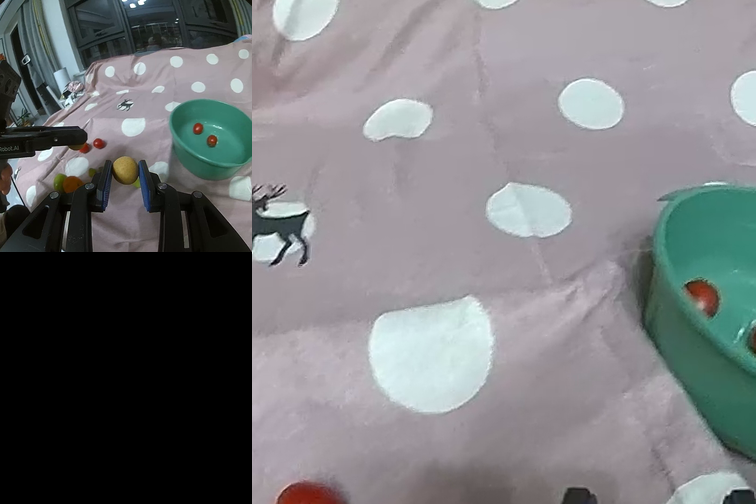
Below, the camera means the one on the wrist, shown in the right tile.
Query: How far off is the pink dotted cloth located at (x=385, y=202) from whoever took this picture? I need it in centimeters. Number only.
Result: 44.0
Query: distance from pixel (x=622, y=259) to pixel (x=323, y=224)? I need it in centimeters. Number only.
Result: 21.8
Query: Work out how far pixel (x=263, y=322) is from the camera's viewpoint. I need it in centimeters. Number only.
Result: 32.0
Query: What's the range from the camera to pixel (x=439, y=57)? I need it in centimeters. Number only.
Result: 57.3
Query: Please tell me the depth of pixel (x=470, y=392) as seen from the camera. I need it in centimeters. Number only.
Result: 29.3
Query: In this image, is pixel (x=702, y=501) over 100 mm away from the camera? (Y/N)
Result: Y.
